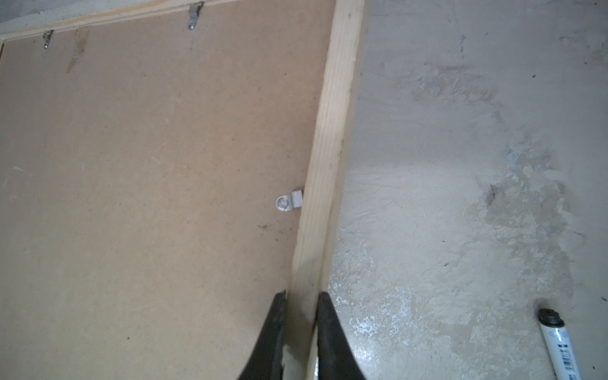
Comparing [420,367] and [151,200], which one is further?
[420,367]

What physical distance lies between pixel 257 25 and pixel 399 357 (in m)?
0.31

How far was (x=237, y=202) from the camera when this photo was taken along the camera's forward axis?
0.13 m

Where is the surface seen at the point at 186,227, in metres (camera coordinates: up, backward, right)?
(-0.025, -0.145, -0.078)

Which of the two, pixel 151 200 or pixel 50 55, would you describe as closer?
pixel 151 200

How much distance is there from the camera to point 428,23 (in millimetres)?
240

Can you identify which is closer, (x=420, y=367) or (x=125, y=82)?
(x=125, y=82)

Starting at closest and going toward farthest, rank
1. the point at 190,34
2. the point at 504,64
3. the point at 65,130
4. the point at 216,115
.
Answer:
the point at 216,115, the point at 190,34, the point at 65,130, the point at 504,64

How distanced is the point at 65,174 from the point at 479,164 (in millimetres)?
407

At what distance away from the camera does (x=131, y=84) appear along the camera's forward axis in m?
0.19

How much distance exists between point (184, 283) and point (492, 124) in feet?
1.05

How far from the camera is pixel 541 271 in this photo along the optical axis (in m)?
0.21

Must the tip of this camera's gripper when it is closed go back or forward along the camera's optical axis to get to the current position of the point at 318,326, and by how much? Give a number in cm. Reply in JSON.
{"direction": "back", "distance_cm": 2.0}

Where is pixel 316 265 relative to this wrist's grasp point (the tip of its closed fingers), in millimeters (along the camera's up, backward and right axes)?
(18, 0, 8)

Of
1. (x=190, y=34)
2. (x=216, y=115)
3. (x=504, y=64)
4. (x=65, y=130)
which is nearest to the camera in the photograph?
(x=216, y=115)

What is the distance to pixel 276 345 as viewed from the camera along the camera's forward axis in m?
0.07

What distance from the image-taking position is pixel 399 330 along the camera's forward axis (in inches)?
8.59

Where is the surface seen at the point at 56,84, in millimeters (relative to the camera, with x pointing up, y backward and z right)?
(101, -224, -256)

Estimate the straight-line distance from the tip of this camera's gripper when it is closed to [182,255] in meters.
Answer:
0.09

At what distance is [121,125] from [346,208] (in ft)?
0.72

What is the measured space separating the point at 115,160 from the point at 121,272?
0.282ft

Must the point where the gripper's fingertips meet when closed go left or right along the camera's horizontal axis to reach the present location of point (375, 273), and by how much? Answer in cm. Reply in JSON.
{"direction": "right", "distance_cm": 7.9}

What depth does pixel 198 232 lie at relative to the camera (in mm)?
141

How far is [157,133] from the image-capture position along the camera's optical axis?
0.550 feet

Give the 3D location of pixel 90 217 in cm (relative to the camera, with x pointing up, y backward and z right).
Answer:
(-2.3, -17.9, -17.6)

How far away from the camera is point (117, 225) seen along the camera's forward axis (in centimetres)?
16.7

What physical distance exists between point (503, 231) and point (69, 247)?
407mm
